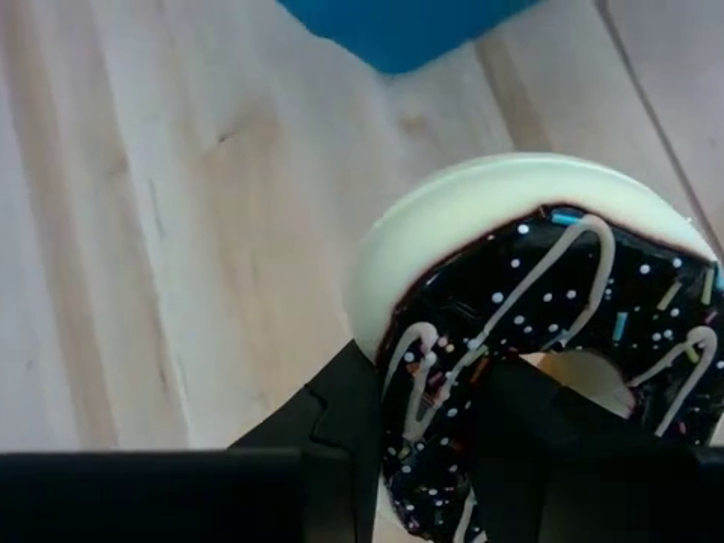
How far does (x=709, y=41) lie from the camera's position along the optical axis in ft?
0.497

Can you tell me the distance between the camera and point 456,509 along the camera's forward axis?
85 mm

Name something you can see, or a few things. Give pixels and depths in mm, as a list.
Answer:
- doughnut [534, 240]: 70 mm

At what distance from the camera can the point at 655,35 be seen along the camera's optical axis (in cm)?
15.8

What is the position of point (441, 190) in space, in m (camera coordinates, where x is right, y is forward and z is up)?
(0.013, 0.079, 0.013)

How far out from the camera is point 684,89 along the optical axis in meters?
0.154

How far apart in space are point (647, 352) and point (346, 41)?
13.6 cm

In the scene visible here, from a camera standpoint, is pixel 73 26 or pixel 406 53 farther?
pixel 73 26

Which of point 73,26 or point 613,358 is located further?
point 73,26

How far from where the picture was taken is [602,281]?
0.237 feet

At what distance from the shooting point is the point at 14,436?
0.903ft

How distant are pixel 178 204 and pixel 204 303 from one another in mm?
51

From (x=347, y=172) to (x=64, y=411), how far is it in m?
0.197

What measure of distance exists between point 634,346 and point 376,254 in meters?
0.044

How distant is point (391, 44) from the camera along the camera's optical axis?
0.564 ft

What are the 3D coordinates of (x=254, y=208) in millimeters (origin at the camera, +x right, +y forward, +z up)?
(-48, 221, 28)

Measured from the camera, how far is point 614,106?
162 millimetres

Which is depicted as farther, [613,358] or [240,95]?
[240,95]
